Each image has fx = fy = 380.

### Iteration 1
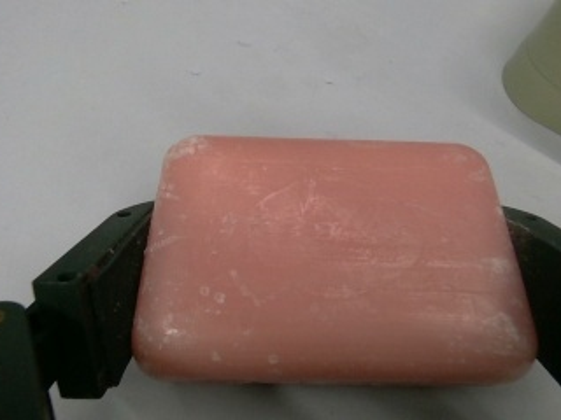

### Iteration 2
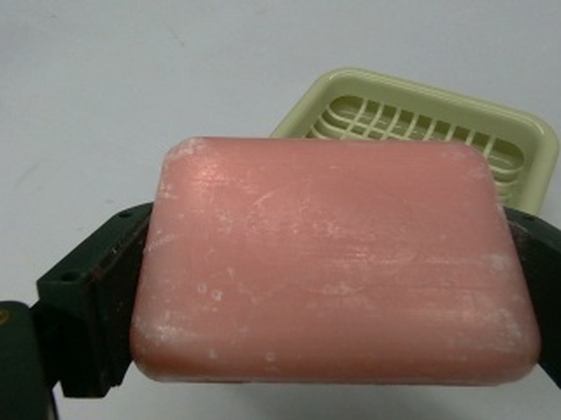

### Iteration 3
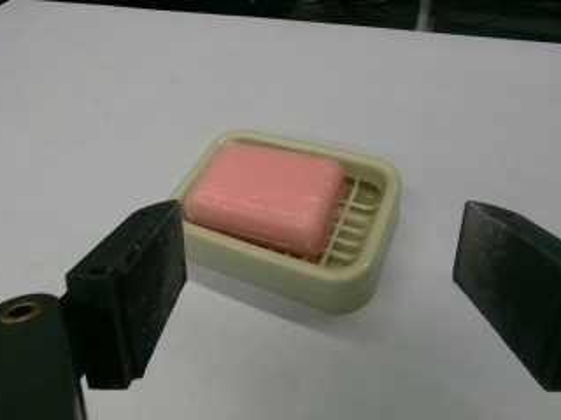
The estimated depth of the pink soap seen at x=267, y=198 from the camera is 19 centimeters.
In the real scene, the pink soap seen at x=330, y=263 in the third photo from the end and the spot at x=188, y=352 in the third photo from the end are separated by 3 centimeters, point to point.
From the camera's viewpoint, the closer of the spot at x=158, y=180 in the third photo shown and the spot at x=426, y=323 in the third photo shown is the spot at x=426, y=323 in the third photo shown.
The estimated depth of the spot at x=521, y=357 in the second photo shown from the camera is 6 centimeters.
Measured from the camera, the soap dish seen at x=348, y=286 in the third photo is 18 centimeters away.
